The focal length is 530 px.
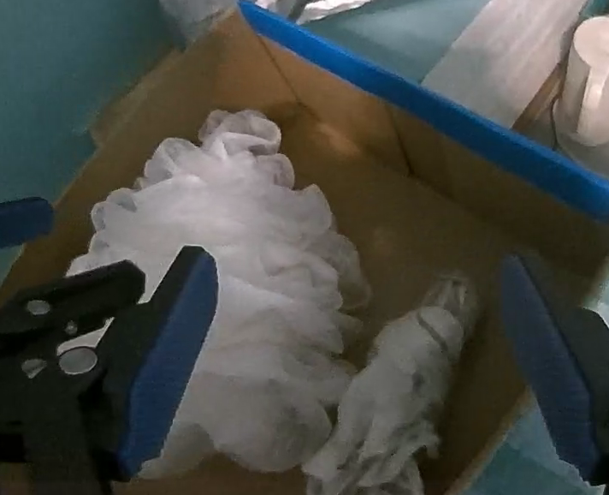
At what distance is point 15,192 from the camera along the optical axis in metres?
0.363

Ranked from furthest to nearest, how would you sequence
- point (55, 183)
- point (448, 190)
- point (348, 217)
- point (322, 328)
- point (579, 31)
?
point (579, 31)
point (55, 183)
point (348, 217)
point (448, 190)
point (322, 328)

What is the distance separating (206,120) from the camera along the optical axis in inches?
11.31

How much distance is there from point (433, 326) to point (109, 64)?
11.17 inches

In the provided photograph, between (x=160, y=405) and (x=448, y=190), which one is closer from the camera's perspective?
(x=160, y=405)

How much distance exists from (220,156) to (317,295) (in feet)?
0.257

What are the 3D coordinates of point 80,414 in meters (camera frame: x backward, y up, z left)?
(-0.073, -0.027, 0.034)

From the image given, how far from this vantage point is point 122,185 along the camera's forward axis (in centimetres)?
27.4

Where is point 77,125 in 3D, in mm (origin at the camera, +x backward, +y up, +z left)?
(-364, 83, 173)

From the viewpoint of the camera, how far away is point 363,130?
29.4 cm

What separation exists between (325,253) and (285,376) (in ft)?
0.197

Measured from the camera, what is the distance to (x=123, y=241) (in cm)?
22.7

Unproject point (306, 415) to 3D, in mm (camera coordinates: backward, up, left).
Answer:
(-235, -78, 0)

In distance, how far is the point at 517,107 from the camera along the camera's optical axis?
935mm

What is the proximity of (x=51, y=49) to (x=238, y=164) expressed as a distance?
182 mm

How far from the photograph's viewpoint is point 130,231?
0.227 m

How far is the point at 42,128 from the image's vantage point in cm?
34.5

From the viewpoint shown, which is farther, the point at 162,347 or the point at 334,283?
the point at 334,283

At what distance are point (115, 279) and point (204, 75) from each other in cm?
14.9

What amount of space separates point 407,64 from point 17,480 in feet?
1.945

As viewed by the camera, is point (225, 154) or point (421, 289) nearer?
point (225, 154)

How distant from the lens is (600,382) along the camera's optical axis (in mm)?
72

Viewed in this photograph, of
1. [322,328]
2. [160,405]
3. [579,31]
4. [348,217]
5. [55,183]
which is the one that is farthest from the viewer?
[579,31]
